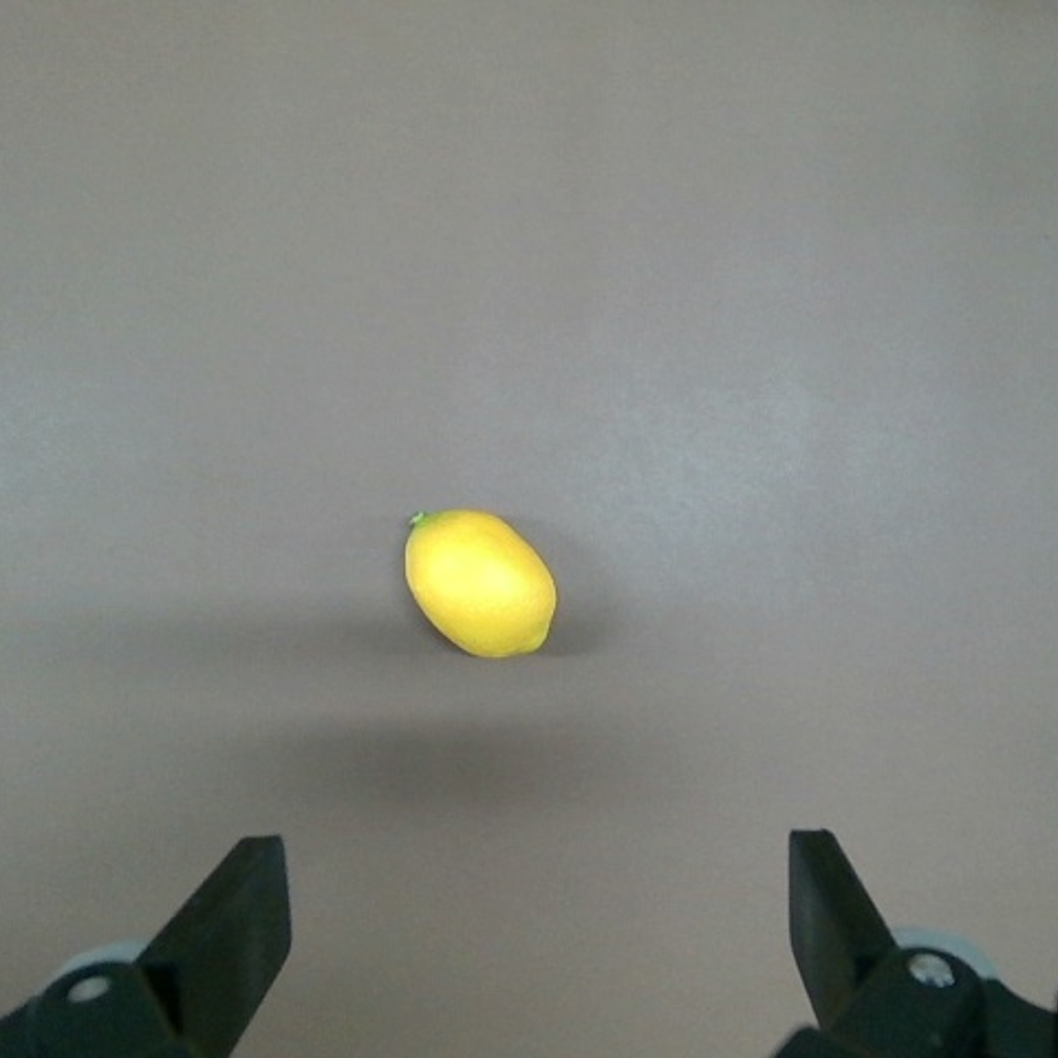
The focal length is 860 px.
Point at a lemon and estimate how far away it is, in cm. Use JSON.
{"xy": [486, 589], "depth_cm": 41.5}
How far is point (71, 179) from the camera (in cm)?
45.5
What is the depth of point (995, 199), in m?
0.46
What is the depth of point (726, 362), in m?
0.46
